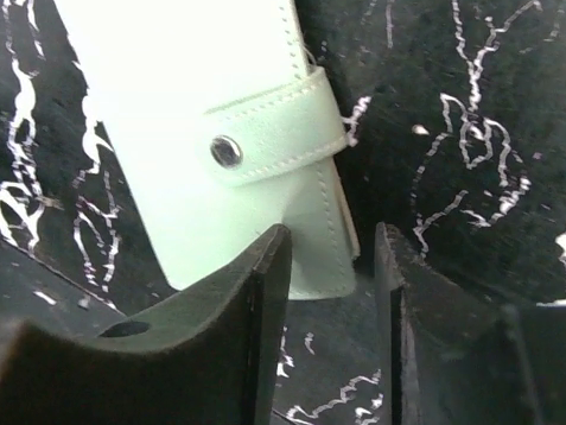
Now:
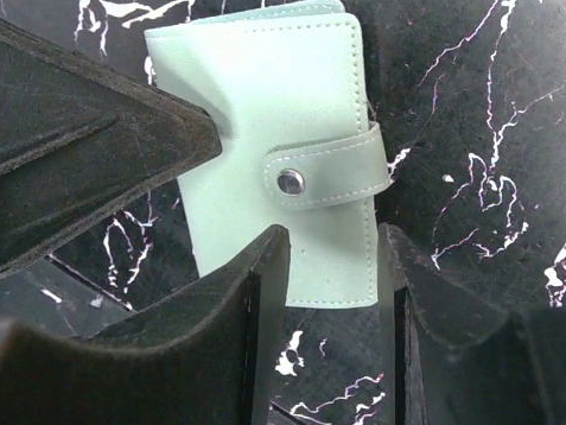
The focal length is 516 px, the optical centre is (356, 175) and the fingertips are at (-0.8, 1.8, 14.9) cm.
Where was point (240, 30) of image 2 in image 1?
out of view
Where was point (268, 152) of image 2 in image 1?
[198, 118]
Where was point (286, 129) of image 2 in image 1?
[214, 88]
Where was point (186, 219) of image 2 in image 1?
[136, 205]
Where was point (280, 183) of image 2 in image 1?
[214, 154]
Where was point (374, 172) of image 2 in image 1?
[322, 129]
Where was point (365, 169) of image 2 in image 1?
[310, 125]
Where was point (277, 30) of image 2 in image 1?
out of view
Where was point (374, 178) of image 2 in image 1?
[323, 137]
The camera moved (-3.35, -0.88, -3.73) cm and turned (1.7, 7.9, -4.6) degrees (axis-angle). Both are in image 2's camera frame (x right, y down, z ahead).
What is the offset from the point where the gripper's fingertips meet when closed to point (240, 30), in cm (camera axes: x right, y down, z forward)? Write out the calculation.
In image 1: out of view, so can't triangulate
Depth ~ 16.4 cm
Right of the camera = (x - centre x) * depth / focal length = (240 - 356) * 16.4 / 516 = -3.7 cm
Down from the camera = (y - centre y) * depth / focal length = (30 - 175) * 16.4 / 516 = -4.6 cm
Offset = (right, down, depth) - fingertips = (-3.7, -4.6, 16.4) - (-0.8, 1.8, 14.9) = (-2.9, -6.4, 1.5) cm
Would closing now pinch that exact spot? no
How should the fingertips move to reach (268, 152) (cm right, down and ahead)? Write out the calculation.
In image 1: (198, 118)
Lens distortion: small
With the camera's turn undone = (198, 118) rotated by (-1.7, -7.9, 4.6) degrees = (122, 115)
Parallax in x = 122 - 268 = -146 px
Pixels from centre = 122 - 356 = -234 px
Depth = (focal length * move right - pixels from centre * move ahead) / parallax = (516 * (-3.35) - (-234) * (-3.73)) / (-146) = (-1728.6 - 872.82) / (-146) = -2601.42 / (-146) = 17.8 cm
Right of the camera = (x - centre x) * depth / focal length = (268 - 356) * 17.8 / 516 = -3.0 cm
Down from the camera = (y - centre y) * depth / focal length = (152 - 175) * 17.8 / 516 = -0.8 cm
Offset = (right, down, depth) - fingertips = (-3.0, -0.8, 17.8) - (-0.8, 1.8, 14.9) = (-2.2, -2.6, 2.9) cm
Would closing now pinch that exact spot? no
